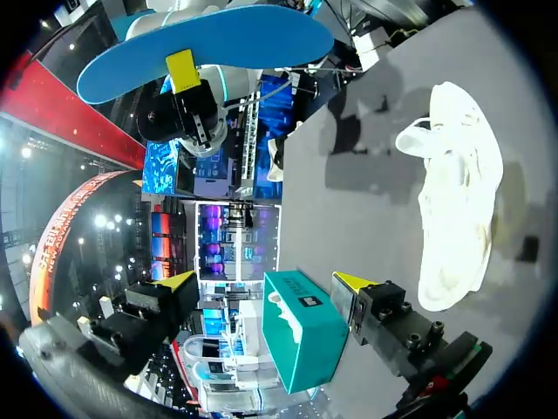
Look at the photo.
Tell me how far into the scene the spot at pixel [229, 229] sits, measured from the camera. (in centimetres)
581.5
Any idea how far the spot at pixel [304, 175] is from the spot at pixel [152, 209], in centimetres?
619.7
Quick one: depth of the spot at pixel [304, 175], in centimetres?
70.0
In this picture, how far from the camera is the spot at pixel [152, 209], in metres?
5.256
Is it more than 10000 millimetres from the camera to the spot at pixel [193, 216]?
no
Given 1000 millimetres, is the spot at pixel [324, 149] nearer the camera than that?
yes
